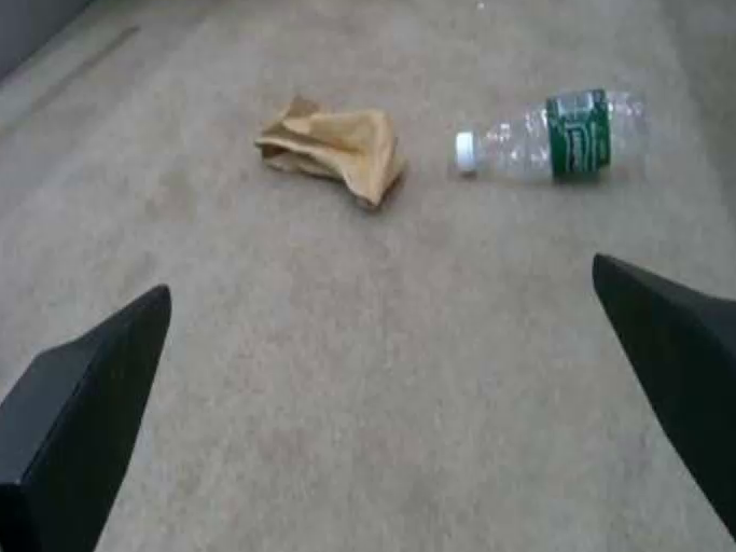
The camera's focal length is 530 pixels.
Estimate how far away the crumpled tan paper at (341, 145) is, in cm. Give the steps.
True span ≈ 15.5 cm
Edges: (275, 118), (403, 170)
Span in pixels = sqrt((403 - 275)^2 + (170 - 118)^2) = 138 px
Depth = focal length * true span / span in pixels = 530 * 15.5 / 138 = 59.5 cm
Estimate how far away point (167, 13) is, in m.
1.12
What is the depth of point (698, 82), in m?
0.62
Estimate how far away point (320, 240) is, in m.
0.53
